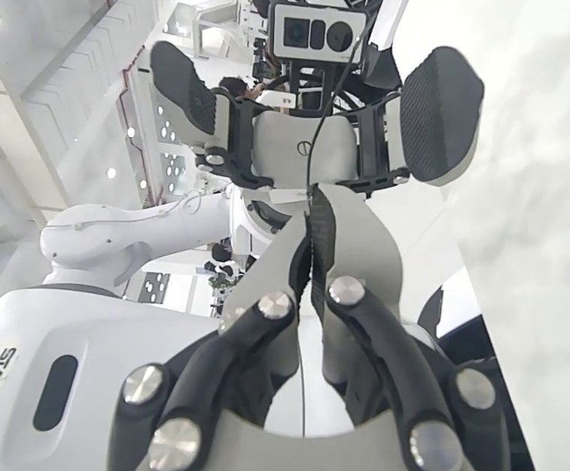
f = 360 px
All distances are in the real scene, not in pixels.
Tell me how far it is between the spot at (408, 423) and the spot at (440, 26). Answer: 44.4 cm
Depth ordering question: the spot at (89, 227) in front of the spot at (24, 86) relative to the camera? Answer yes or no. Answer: yes
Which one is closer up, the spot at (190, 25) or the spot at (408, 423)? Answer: the spot at (408, 423)
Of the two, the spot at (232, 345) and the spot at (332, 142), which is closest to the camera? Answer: the spot at (232, 345)
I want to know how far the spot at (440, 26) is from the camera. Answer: 36.8 cm
